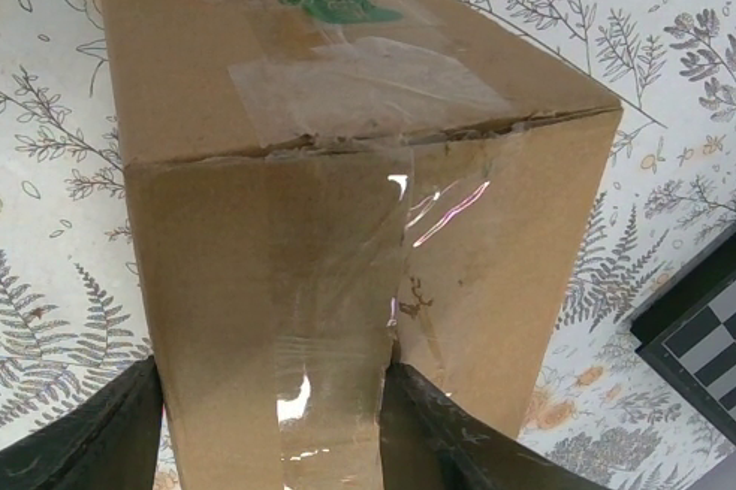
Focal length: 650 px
The box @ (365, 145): left or right of the hand?
A. left
B. right

B

